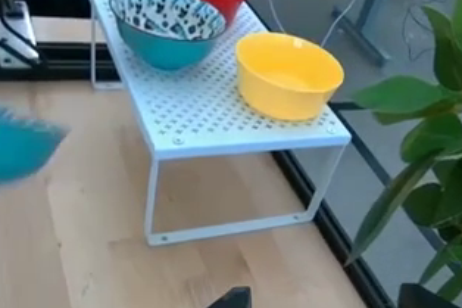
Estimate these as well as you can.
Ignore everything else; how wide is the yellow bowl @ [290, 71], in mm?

115 millimetres

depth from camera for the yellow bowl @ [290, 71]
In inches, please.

21.9 inches

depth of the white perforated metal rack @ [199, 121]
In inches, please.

18.5 inches

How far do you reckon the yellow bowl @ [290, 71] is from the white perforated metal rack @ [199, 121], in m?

0.149 metres

